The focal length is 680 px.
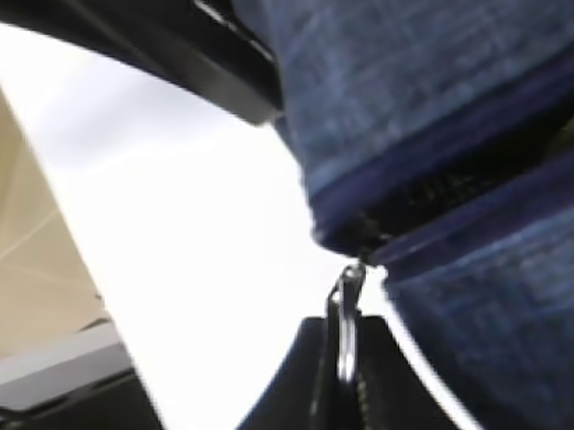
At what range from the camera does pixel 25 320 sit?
125.3cm

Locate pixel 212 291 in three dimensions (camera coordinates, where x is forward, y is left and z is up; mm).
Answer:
(341, 36, -37)

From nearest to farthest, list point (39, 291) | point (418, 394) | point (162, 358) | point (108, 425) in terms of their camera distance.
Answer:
point (418, 394) → point (162, 358) → point (108, 425) → point (39, 291)

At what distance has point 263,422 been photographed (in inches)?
3.29

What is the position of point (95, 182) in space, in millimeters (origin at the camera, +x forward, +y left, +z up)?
(380, 102, 18)

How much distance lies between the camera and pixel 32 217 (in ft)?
4.206

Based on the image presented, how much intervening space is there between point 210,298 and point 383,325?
239 millimetres

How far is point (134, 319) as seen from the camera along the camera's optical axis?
35.4 centimetres

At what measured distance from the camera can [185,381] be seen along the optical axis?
336mm

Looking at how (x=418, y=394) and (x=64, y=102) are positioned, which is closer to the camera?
(x=418, y=394)

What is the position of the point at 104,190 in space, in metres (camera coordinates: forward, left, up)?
(0.377, 0.097, 0.013)

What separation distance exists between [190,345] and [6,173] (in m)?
1.096

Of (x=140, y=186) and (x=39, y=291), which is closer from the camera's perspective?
(x=140, y=186)

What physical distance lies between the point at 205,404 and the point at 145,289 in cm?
6.7

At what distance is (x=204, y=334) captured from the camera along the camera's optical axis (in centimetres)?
33.8

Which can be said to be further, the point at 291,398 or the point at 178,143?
the point at 178,143

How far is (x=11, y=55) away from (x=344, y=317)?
35.8 centimetres

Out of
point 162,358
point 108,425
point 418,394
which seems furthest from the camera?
point 108,425

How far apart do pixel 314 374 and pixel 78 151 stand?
0.320m

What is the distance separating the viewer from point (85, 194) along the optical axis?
38.0cm

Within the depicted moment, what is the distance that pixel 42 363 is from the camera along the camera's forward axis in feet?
2.779

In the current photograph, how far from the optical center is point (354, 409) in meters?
0.098

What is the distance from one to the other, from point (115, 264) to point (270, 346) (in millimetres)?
99
